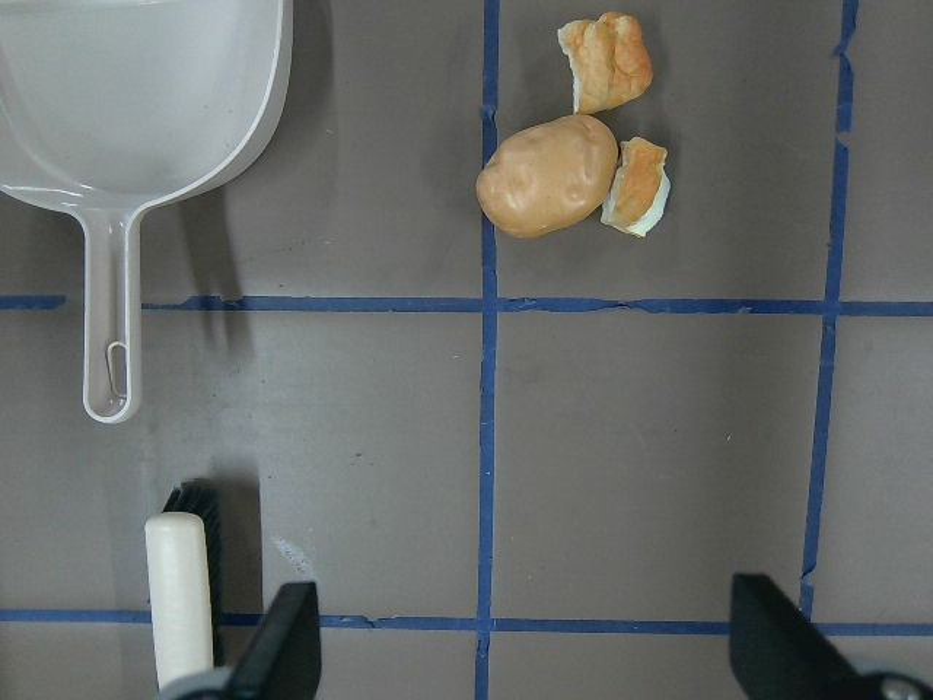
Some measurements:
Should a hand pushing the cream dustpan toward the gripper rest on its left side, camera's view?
Yes
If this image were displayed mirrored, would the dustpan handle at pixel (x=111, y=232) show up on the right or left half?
Right
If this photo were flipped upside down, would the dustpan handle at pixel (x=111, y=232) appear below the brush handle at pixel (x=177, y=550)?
Yes
